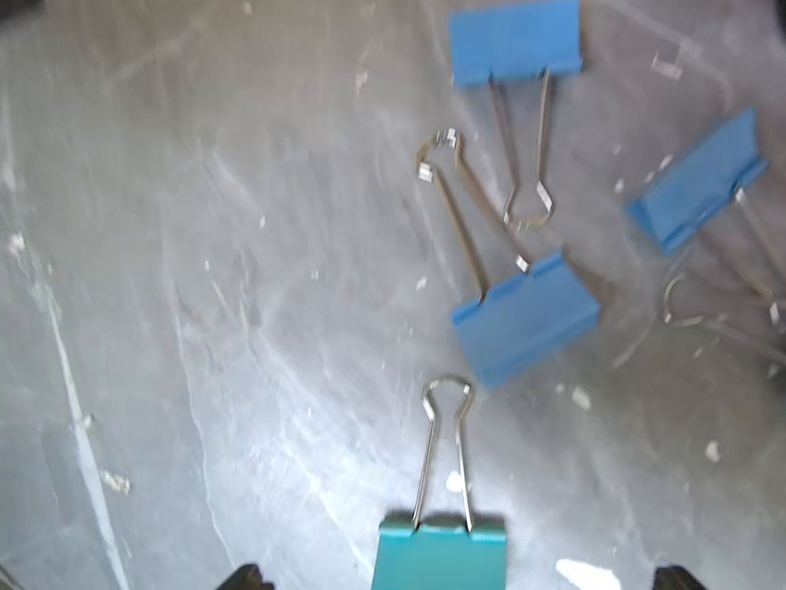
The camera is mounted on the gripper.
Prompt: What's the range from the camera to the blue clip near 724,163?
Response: 18.0 cm

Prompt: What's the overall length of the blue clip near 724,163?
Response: 5.6 cm

